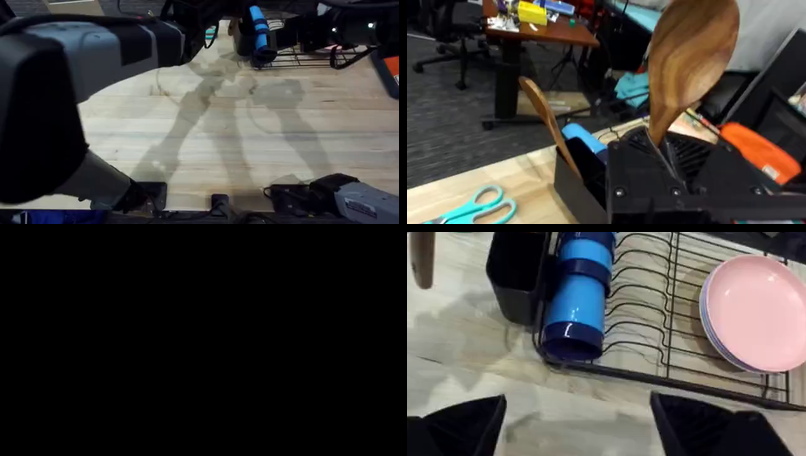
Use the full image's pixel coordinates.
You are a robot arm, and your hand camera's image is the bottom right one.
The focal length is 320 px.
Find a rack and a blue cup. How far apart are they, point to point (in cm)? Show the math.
Rack: at (668, 317), depth ≈ 48.5 cm
Blue cup: at (579, 290), depth ≈ 37.2 cm
Gap across the image ≈ 13.7 cm
Depth gap = 48.5 - 37.2 = 11.3 cm
Distance = sqrt(gap across the image^2 + depth gap^2) = sqrt(13.7^2 + 11.3^2) = 17.8 cm
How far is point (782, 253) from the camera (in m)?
1.610
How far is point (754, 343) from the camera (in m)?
0.459
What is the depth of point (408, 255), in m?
0.438
